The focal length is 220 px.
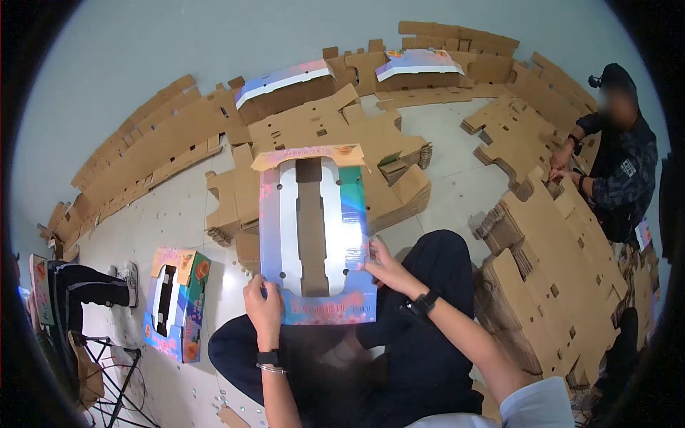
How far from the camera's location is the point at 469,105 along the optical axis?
1.03 m

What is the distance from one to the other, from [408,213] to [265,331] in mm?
530

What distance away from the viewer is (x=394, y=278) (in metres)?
0.38

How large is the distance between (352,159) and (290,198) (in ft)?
0.53

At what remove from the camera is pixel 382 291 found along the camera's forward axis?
1.426 feet

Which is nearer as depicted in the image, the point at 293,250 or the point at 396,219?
the point at 293,250

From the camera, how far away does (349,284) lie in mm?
423

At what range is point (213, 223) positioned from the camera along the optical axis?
0.64 m

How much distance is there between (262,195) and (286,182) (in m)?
0.06

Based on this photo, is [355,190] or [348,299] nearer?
[348,299]

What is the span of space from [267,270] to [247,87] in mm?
844

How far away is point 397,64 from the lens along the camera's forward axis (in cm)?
89.8

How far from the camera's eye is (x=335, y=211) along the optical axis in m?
0.48

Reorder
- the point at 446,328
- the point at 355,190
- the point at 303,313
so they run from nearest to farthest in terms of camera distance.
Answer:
the point at 446,328, the point at 303,313, the point at 355,190

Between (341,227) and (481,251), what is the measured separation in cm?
50.0

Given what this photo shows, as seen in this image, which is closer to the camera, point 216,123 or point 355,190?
point 355,190

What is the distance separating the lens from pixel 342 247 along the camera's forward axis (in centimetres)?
46.1

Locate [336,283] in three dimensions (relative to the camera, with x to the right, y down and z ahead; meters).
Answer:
(-0.015, 0.156, 0.443)

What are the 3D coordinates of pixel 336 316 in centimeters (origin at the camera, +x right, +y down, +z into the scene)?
(-1.6, 22.7, 42.3)

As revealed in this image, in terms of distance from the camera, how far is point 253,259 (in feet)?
1.83

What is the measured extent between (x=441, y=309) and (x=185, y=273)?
0.74m

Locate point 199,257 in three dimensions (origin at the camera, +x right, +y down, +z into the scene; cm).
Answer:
(-48.8, 16.3, 61.2)

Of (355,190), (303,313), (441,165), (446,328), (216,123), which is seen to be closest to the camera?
(446,328)
